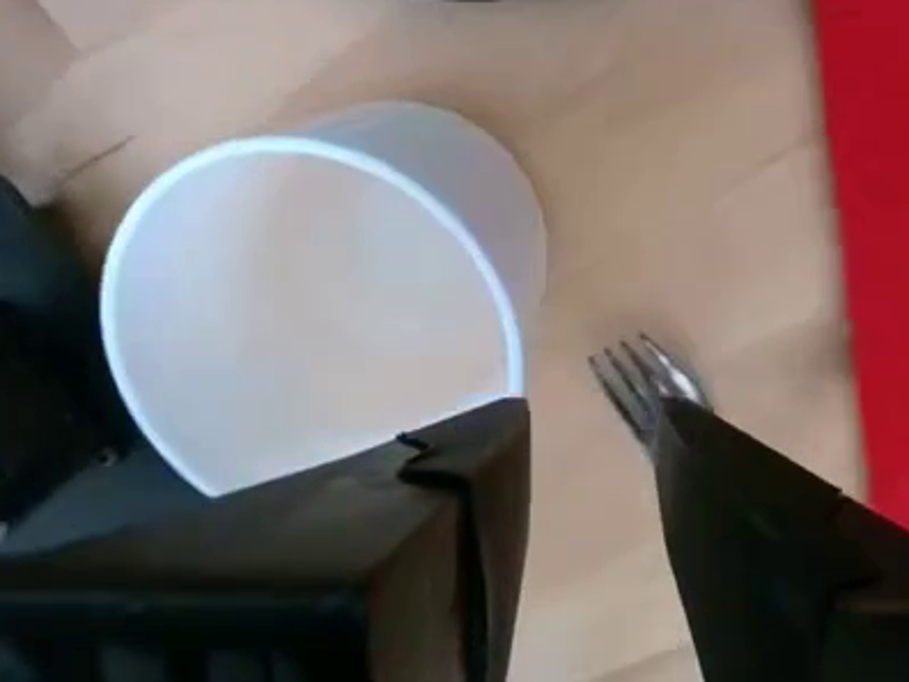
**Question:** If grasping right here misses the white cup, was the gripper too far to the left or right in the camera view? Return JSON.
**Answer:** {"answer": "right"}

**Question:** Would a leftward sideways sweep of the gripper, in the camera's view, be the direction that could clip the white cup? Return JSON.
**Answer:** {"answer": "yes"}

